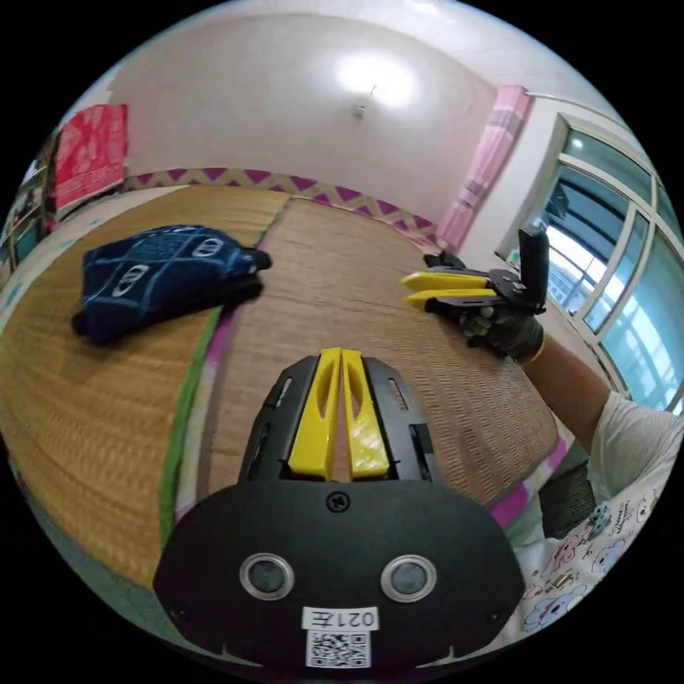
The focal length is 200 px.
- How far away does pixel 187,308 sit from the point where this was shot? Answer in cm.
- 30.1 cm
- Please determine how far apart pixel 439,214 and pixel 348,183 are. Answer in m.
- 1.015 m
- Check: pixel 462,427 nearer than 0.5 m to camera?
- yes
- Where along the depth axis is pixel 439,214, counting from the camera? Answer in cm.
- 172.3 cm
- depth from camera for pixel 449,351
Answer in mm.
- 506 mm
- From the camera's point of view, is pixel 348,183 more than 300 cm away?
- no
